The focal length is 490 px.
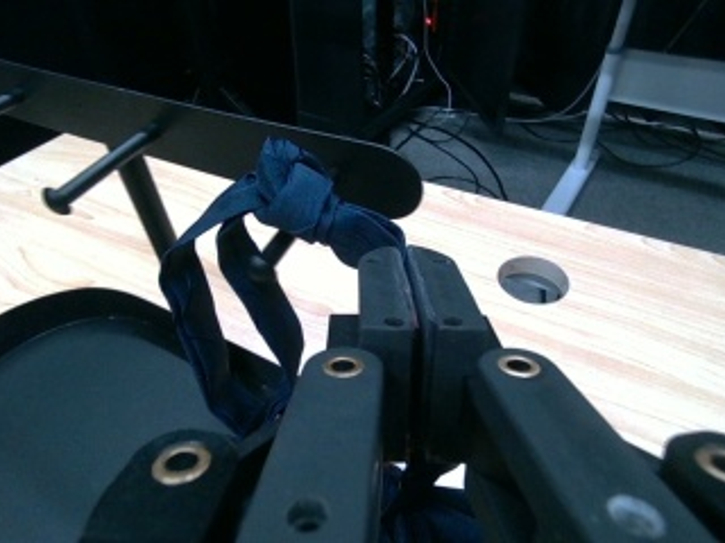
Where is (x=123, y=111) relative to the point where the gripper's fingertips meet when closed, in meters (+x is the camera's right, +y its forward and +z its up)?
(-0.087, 0.049, 0.061)

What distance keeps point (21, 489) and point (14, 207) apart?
1.009 ft

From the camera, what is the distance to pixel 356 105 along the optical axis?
1536 mm

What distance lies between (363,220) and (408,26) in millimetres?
1788

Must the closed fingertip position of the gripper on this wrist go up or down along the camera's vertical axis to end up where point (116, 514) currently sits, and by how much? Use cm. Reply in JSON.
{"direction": "down", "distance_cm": 1.7}

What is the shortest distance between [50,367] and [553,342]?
12.78 inches

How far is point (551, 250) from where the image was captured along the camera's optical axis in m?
0.38

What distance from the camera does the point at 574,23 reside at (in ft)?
5.27

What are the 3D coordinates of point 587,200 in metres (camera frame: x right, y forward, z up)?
(0.672, 1.465, 0.213)

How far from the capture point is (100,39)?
4.093 feet

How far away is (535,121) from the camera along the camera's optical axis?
1798 mm

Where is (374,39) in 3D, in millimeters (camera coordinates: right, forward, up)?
(41, 1600, 757)

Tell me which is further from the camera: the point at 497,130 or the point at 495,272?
the point at 497,130

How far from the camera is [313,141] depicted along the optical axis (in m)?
0.12

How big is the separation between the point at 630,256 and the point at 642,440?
0.15 meters

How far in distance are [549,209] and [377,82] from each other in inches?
28.58

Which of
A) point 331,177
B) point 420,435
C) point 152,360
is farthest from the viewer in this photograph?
point 152,360

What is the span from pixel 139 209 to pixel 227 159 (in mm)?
74

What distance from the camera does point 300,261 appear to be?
0.38m

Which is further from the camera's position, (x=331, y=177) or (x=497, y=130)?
(x=497, y=130)

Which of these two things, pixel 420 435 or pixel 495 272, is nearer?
pixel 420 435

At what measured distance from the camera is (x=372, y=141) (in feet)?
5.53

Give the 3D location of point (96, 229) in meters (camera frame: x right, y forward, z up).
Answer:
(-0.234, 0.429, 0.037)

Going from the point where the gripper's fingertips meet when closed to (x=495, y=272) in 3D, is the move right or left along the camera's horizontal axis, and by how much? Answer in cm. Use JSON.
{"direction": "right", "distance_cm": 8.9}

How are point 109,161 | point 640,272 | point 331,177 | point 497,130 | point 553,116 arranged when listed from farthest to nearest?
point 553,116 → point 497,130 → point 640,272 → point 109,161 → point 331,177

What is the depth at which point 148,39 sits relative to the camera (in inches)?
53.20

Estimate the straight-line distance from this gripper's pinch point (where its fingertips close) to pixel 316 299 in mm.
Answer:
242
